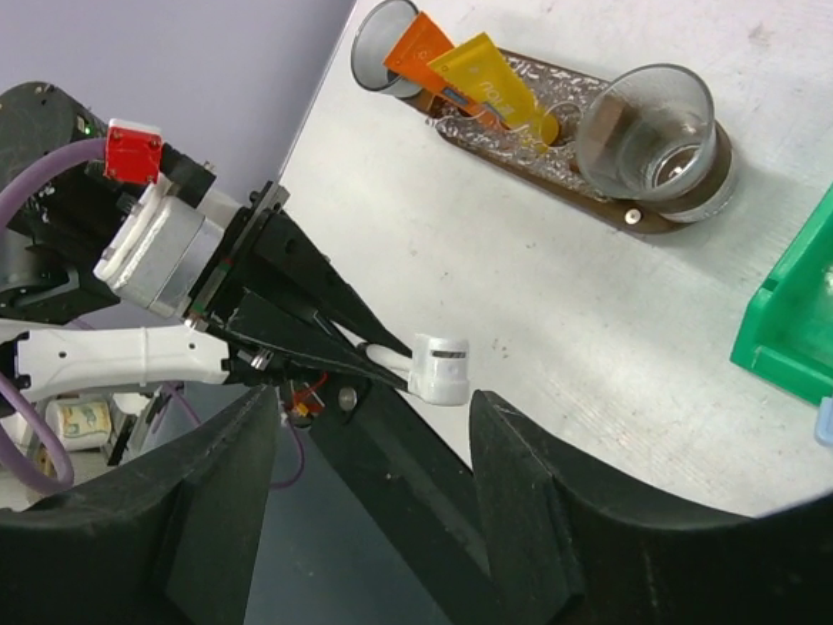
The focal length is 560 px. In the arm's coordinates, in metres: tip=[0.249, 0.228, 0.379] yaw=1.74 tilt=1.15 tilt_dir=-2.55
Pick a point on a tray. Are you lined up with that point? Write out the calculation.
Tray: pixel (789, 340)
Where the gripper would land if lowered straight down: (708, 394)
Error right in the picture ≈ 0.054 m
Error up in the picture ≈ 0.038 m
Picture right, in the arm's axes = (cos(yaw), sin(yaw)) = (cos(1.74), sin(1.74)) = (-0.168, 0.986)
Picture up, in the arm's axes = (-sin(yaw), cos(yaw)) = (-0.986, -0.168)
Move = error right × picture right + error up × picture up = 0.054 × (-0.168, 0.986) + 0.038 × (-0.986, -0.168) = (-0.047, 0.047) m
Goal = tip + move = (0.249, 0.228) + (-0.047, 0.047) = (0.202, 0.275) m
Distance to move = √((-0.047)² + 0.047²) = 0.066 m
Lined up (within 0.02 m)? 0.066 ≥ 0.02, so no
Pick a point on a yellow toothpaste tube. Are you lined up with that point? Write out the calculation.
Yellow toothpaste tube: pixel (475, 66)
Where the gripper would land if lowered straight down: (708, 394)
Error right in the picture ≈ -0.096 m
Error up in the picture ≈ 0.227 m
Picture right, in the arm's axes = (cos(yaw), sin(yaw)) = (cos(1.74), sin(1.74)) = (-0.168, 0.986)
Picture up, in the arm's axes = (-sin(yaw), cos(yaw)) = (-0.986, -0.168)
Move = error right × picture right + error up × picture up = -0.096 × (-0.168, 0.986) + 0.227 × (-0.986, -0.168) = (-0.208, -0.133) m
Goal = tip + move = (0.249, 0.228) + (-0.208, -0.133) = (0.041, 0.095) m
Distance to move = √((-0.208)² + (-0.133)²) = 0.247 m
Lined up (within 0.02 m)? 0.247 ≥ 0.02, so no
